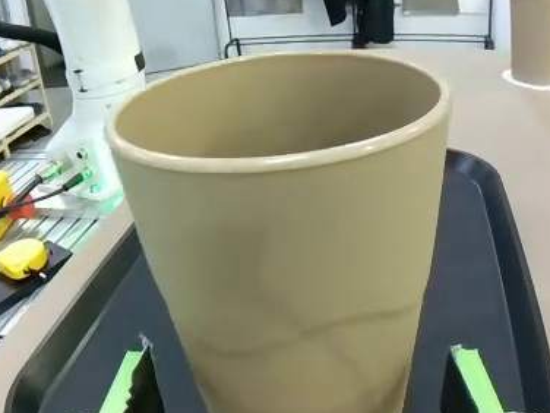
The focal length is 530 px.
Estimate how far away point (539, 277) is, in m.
0.304
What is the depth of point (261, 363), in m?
0.128
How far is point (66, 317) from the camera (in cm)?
28.9
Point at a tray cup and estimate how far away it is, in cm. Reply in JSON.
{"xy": [281, 175], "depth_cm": 9.5}
